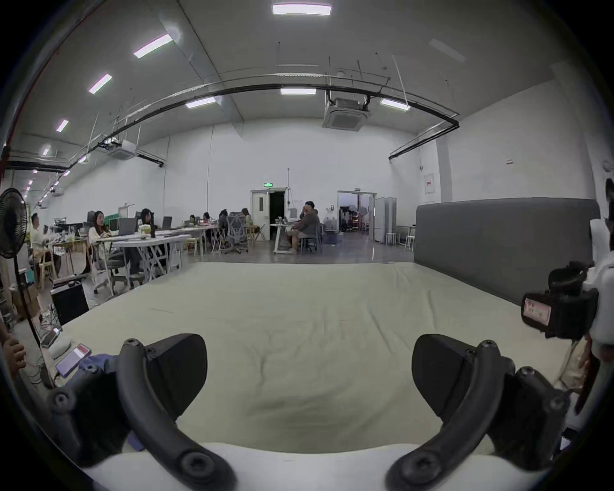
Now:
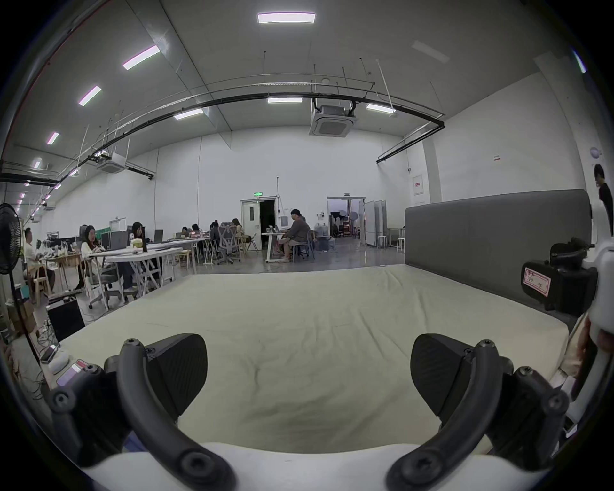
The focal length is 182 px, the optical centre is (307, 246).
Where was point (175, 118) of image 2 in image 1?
[186, 106]
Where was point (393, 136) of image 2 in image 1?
[407, 133]
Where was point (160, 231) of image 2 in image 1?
[169, 218]
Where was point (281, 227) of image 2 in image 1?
[290, 219]
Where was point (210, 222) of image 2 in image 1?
[219, 210]
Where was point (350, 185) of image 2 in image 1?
[361, 180]
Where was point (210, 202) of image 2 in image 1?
[220, 191]
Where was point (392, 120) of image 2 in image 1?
[406, 117]
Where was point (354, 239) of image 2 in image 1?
[363, 235]
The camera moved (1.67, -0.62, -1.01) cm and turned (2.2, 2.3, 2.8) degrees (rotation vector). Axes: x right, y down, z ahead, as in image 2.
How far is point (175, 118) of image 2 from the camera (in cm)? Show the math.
In image 1: (186, 106)
Lens distortion: too large to triangulate
Estimated depth ≈ 440.1 cm
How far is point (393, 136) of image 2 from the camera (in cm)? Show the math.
In image 1: (407, 133)
Lens distortion: too large to triangulate
Estimated depth ≈ 727.2 cm
